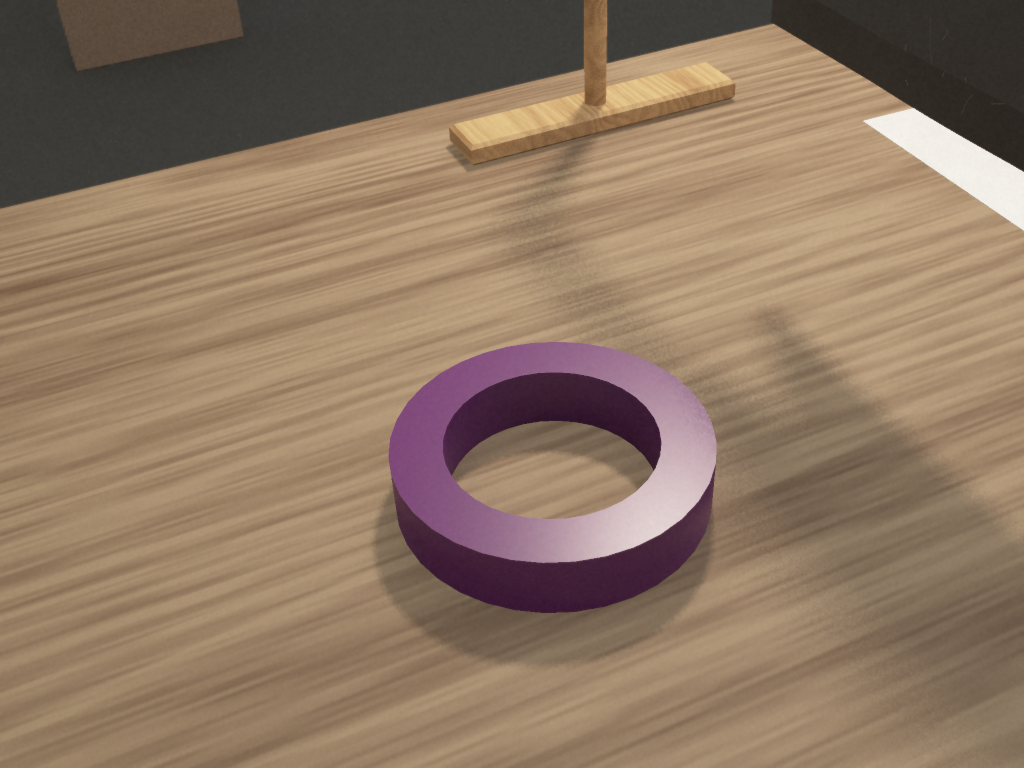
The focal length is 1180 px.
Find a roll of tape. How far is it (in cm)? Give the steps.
Position in the image: (564, 548)
Edge pixels: (391, 477), (714, 477)
Size in pixels = 714 - 391 = 323 px
Real size ~ 10.8 cm
Depth = focal length * real size / size in pixels = 1180 * 10.8 / 323 = 39.5 cm
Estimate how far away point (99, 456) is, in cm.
45.0
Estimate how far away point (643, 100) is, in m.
0.638
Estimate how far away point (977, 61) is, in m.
0.361
